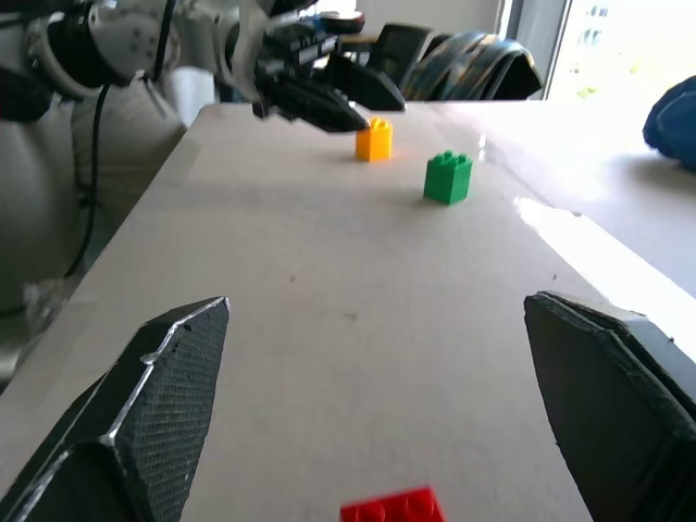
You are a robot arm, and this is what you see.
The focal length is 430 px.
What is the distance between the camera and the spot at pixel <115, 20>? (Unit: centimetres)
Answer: 34.8 centimetres
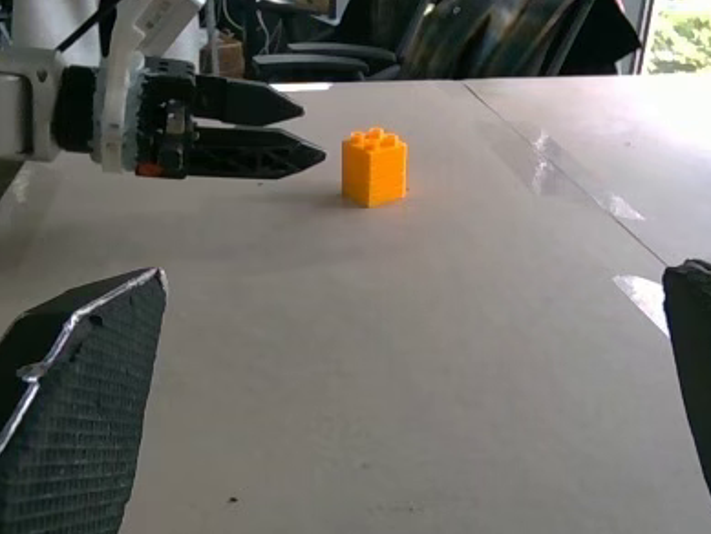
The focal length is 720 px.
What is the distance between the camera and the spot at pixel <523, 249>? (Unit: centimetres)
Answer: 43.0 centimetres
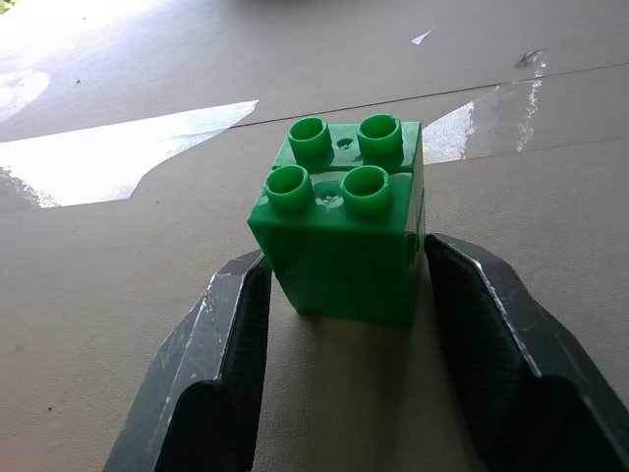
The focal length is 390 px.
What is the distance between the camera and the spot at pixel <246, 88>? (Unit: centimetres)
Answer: 20.8 centimetres
